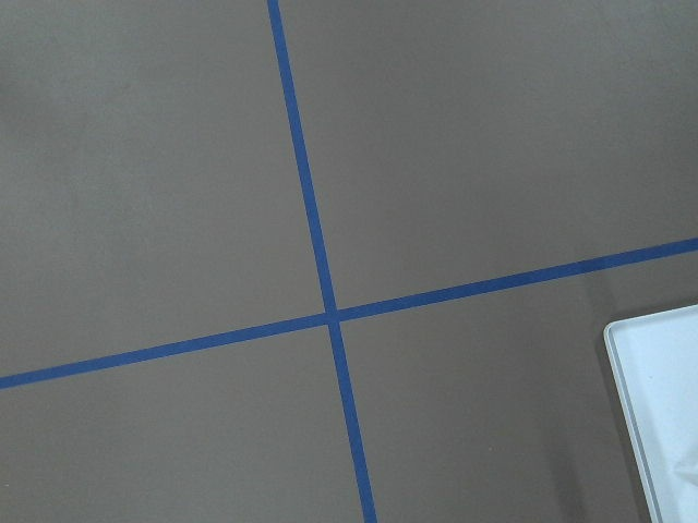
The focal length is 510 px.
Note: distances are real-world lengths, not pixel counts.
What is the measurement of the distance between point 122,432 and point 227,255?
0.176 meters

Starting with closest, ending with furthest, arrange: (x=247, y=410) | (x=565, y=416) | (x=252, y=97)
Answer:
(x=565, y=416), (x=247, y=410), (x=252, y=97)

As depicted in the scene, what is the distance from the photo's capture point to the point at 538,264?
16.36 inches

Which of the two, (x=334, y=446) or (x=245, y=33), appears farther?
(x=245, y=33)

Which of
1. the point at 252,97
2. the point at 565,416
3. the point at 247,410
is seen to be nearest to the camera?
the point at 565,416

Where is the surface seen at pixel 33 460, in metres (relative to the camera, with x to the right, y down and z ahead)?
(-0.276, 0.171, 0.440)

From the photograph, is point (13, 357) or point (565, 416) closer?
point (565, 416)

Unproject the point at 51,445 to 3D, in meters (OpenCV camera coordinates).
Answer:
(-0.259, 0.157, 0.439)

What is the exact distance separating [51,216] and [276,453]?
0.297 metres

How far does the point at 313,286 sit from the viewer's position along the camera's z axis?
43.2 cm

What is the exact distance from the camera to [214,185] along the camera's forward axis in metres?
0.452

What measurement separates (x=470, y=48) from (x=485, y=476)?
359 mm

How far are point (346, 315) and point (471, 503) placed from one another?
7.02 inches

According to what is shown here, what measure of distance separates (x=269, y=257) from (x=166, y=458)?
19.0cm

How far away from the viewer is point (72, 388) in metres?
0.444

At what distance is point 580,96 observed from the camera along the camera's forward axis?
1.403 ft

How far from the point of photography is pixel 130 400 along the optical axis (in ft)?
1.435

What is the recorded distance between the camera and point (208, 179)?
17.85 inches

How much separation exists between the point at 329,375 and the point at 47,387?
25.2 cm

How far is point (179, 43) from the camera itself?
472 mm

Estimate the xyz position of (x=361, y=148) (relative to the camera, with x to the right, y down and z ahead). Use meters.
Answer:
(0.010, -0.101, 0.442)

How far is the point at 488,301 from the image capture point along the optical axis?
16.38 inches
